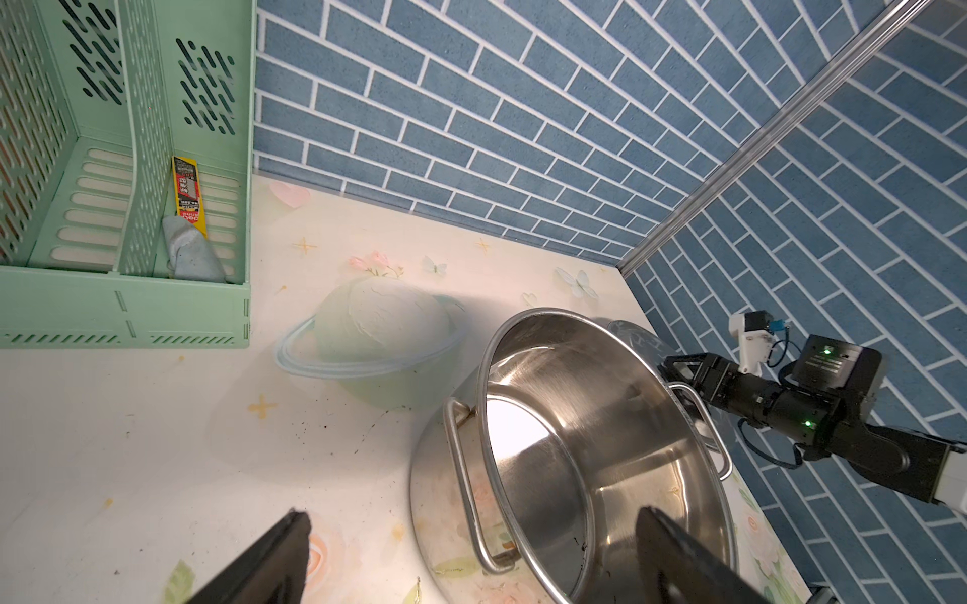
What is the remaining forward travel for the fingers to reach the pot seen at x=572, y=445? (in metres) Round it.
0.26
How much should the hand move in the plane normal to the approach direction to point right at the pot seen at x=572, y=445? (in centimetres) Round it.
right 13, then down 24
